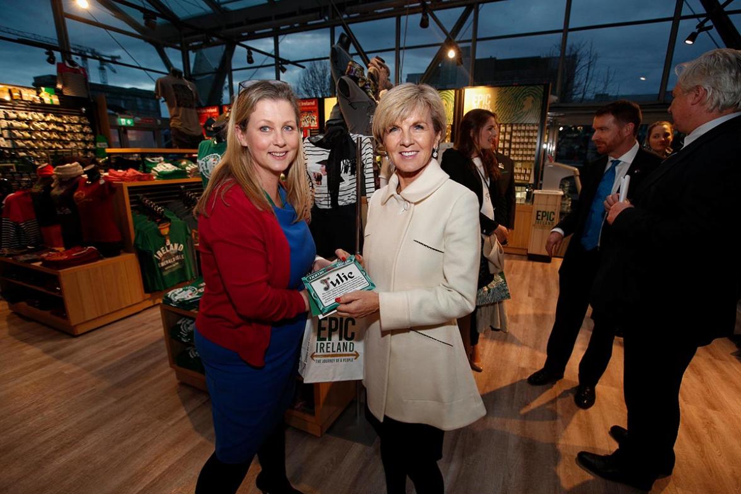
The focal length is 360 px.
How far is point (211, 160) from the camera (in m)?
2.613
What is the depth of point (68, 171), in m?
3.814
